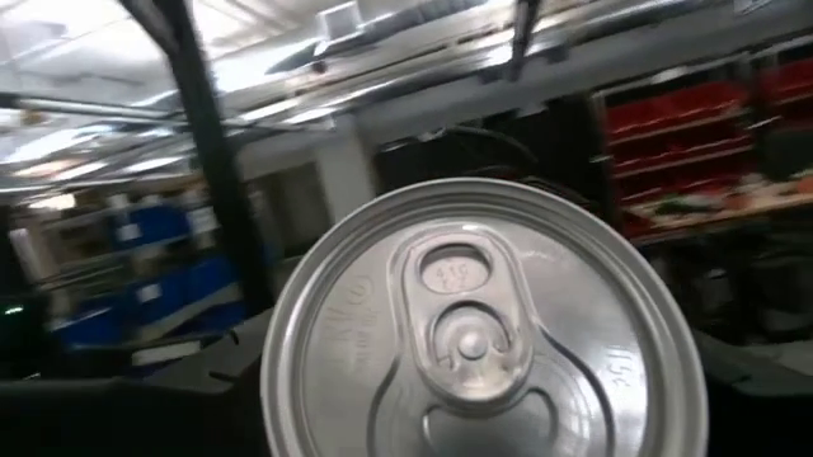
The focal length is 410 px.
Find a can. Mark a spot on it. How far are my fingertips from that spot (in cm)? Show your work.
Where the fingertips would meet: at (447, 300), depth ≈ 10.9 cm
Can: at (480, 337), depth ≈ 7.4 cm
Forward = object depth - fingertip depth = 7.4 - 10.9 = -3.5 cm
Right of the fingertips ≈ 0.3 cm
Down from the fingertips ≈ 0.1 cm
Total distance = √(forward² + right² + down²) = √((-3.5)² + 0.3² + 0.1²) = 3.5 cm
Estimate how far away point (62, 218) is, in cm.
301.2
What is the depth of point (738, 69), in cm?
342.4
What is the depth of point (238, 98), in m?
4.332
